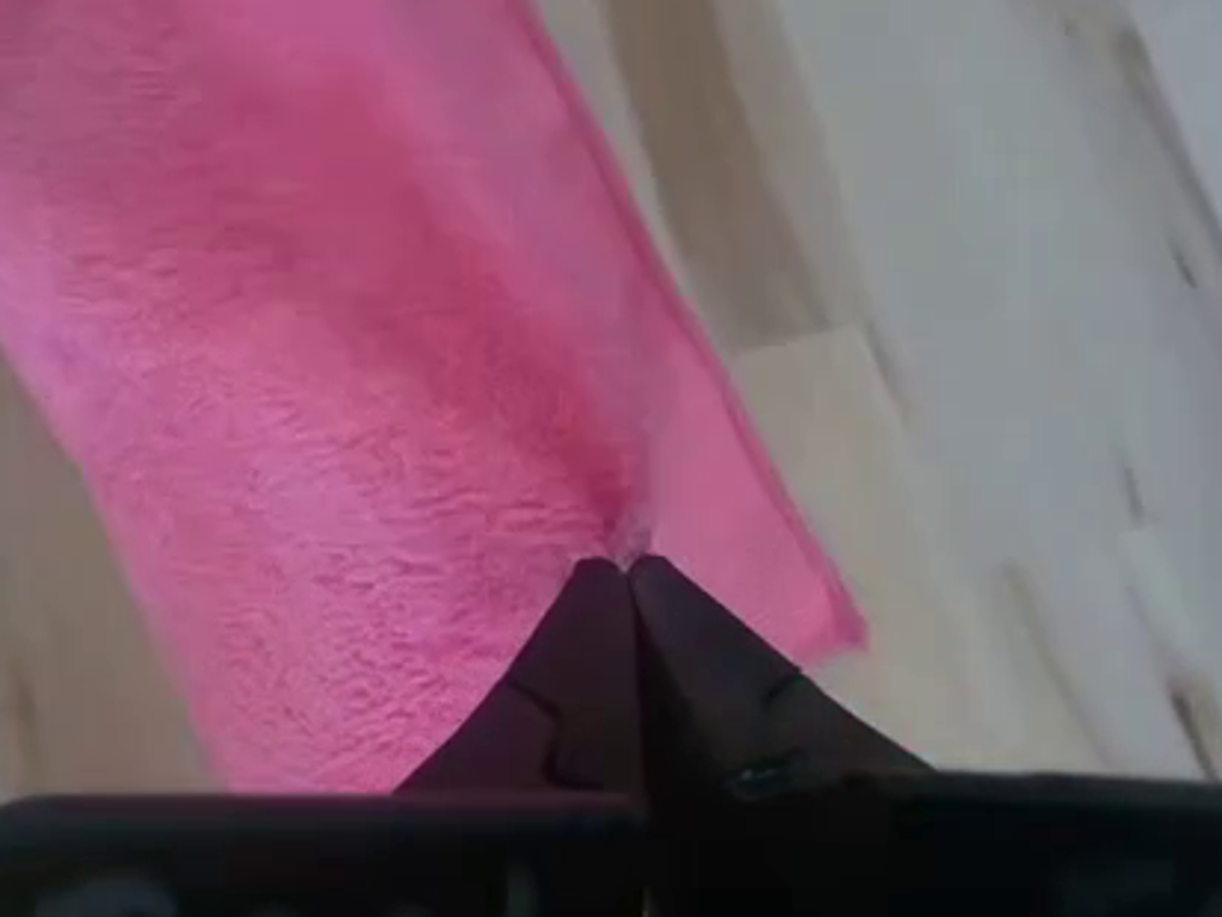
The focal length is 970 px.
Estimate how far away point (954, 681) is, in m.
0.21
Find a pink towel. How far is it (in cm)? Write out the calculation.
Position in the image: (294, 238)
Endpoints: (54, 426), (598, 138)
Apparent size = √((598 - 54)² + (426 - 138)²) = 616 px
Physical size ≈ 13.8 cm
Distance = focal length × physical size / apparent size = 970 × 13.8 / 616 = 21.7 cm
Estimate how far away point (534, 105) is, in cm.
22.0
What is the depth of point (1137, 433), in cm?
22.2
